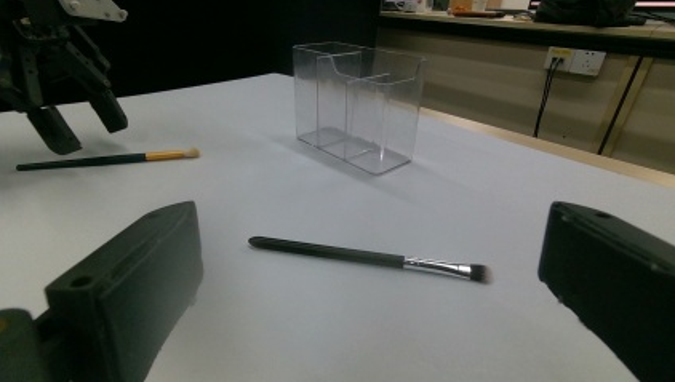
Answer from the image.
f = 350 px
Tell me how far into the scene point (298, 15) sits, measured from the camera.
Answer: The depth of point (298, 15) is 101.9 centimetres.
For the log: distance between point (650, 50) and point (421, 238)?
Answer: The distance of point (650, 50) from point (421, 238) is about 132.7 centimetres.
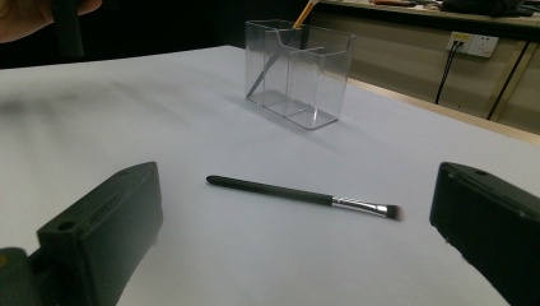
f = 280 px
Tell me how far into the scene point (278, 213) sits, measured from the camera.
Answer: The depth of point (278, 213) is 20.3 centimetres.
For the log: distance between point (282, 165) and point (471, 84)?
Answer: The distance of point (282, 165) from point (471, 84) is about 138.6 centimetres.
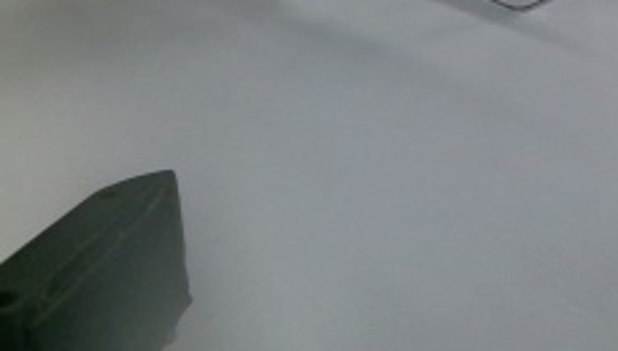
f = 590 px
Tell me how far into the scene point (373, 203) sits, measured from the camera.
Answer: The depth of point (373, 203) is 20.1 centimetres.
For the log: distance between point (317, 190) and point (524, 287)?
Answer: The distance of point (317, 190) from point (524, 287) is about 8.2 centimetres.
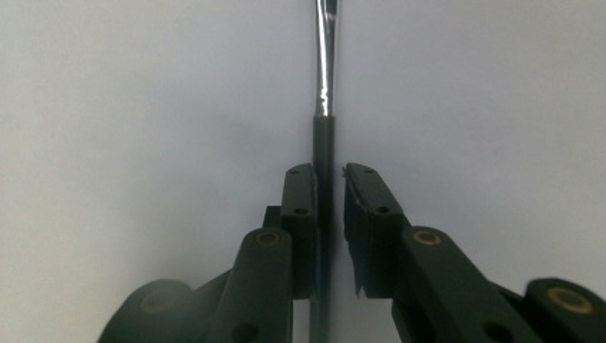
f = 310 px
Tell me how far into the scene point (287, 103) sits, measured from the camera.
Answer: The depth of point (287, 103) is 11.1 centimetres.
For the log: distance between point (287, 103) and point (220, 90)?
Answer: The distance of point (287, 103) from point (220, 90) is about 2.5 centimetres.
